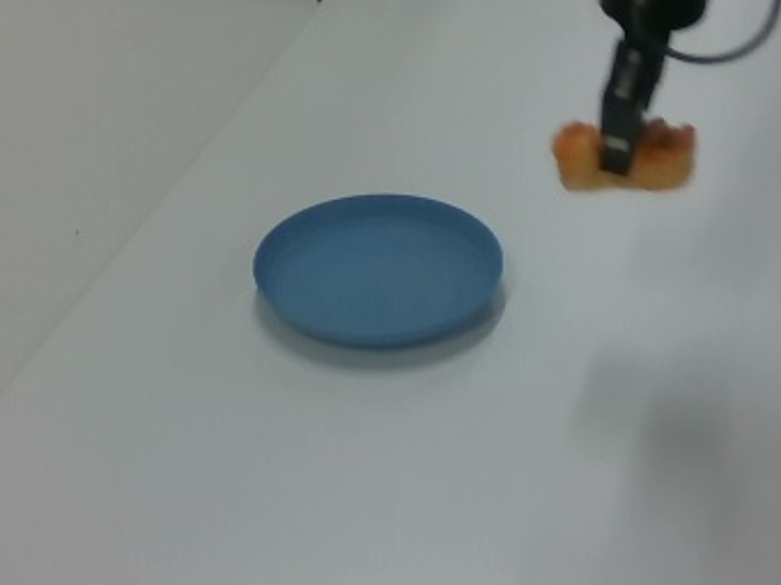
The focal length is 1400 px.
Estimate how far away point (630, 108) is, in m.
0.967
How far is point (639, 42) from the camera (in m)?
0.961
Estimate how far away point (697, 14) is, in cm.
95.5
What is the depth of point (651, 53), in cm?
96.6
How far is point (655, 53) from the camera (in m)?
0.988
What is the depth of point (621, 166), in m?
1.044
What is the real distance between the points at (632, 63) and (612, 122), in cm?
5.3
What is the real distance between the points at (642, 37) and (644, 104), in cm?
6.3
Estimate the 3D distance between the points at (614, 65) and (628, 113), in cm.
4.5
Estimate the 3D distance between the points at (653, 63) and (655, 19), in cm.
5.0
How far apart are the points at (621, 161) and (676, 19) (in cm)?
12.8
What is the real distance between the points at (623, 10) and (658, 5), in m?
0.024
